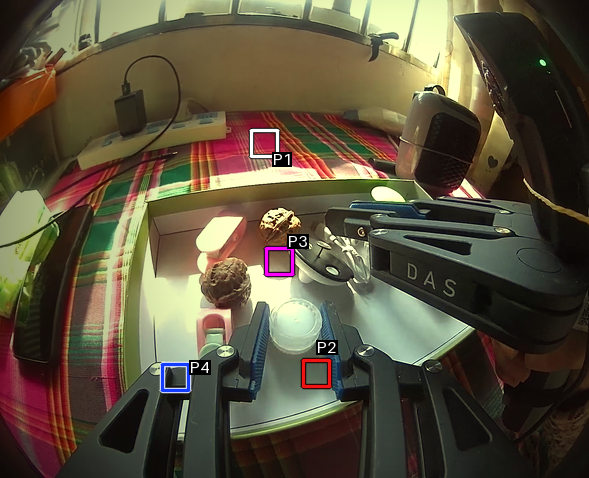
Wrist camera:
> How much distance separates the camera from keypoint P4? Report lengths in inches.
2.5 inches
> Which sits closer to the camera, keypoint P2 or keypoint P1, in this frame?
Keypoint P2
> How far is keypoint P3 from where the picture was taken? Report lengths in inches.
6.2 inches
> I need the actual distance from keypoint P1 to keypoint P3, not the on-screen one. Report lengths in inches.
8.2 inches
